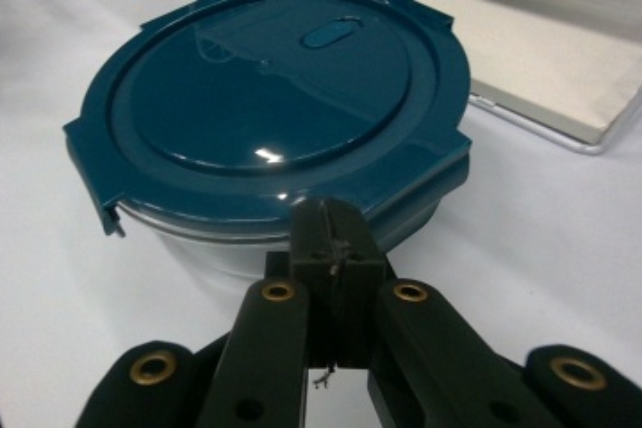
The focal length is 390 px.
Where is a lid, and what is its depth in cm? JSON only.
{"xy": [268, 102], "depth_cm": 13.3}
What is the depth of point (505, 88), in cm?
20.5
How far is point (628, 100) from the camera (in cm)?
18.8
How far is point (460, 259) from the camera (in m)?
0.166
